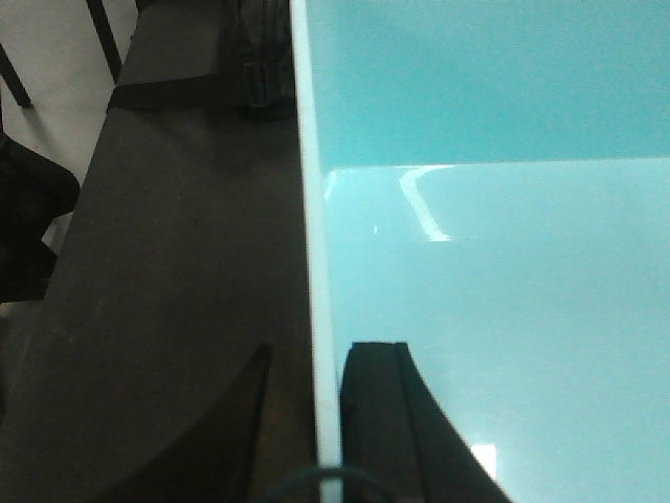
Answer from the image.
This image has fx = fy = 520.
camera proximity pixel (225, 324) vs pixel (436, 337) = pixel (436, 337)
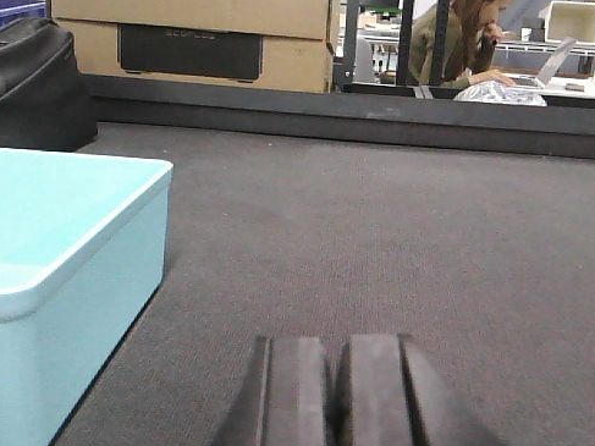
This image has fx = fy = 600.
camera proximity pixel (45, 180) vs pixel (411, 29) = pixel (45, 180)
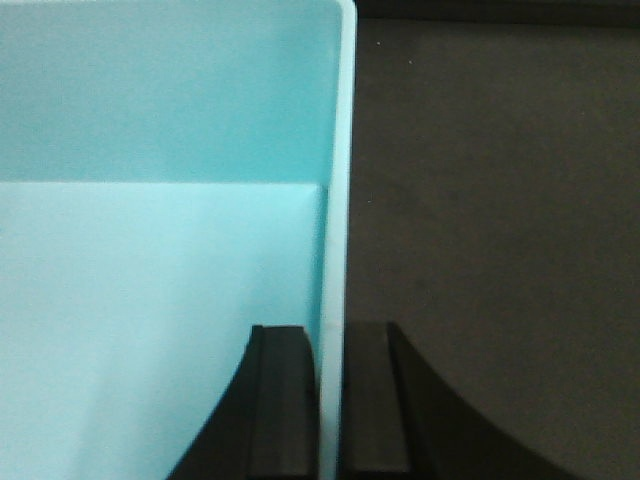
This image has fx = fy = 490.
camera proximity pixel (533, 347) vs pixel (98, 144) = pixel (98, 144)
